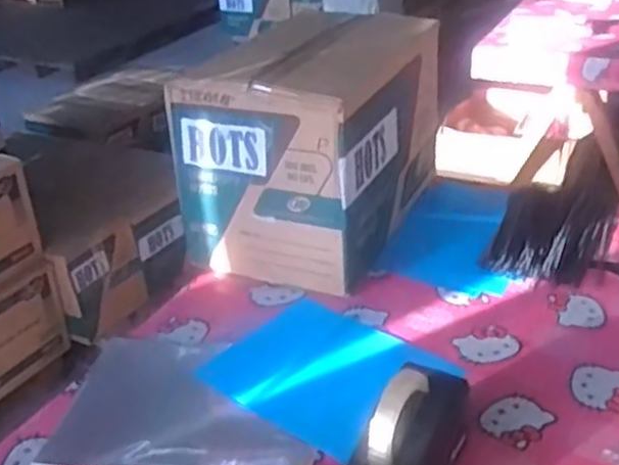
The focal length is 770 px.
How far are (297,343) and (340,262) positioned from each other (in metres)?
0.13

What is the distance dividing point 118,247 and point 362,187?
5.161 feet

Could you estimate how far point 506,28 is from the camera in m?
2.63

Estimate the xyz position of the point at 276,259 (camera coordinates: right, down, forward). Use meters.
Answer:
(-0.050, 0.040, 1.179)

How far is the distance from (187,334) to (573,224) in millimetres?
659

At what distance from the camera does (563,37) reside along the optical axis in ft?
8.16

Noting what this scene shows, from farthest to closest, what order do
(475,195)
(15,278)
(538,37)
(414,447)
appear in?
(538,37)
(15,278)
(475,195)
(414,447)

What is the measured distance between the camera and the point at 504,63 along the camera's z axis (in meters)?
2.45

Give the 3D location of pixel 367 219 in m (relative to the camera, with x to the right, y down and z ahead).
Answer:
(0.087, -0.020, 1.154)

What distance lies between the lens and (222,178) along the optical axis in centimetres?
116.3

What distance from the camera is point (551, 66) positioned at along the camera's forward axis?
2.47 metres

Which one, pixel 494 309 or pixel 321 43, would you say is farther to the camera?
pixel 321 43

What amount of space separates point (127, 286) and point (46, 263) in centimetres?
30.8

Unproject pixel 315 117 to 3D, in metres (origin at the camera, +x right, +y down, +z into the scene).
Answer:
(0.008, -0.158, 1.051)

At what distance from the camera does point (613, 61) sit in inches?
86.14

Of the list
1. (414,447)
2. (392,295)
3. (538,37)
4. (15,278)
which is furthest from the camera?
(538,37)

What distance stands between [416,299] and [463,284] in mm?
86

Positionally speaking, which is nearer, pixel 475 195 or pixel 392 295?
pixel 392 295

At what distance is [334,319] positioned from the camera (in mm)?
1128

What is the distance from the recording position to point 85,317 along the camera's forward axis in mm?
2479

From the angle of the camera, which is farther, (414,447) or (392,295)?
(392,295)

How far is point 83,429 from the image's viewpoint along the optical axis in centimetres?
94.6

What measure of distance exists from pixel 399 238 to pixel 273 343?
32.1 cm
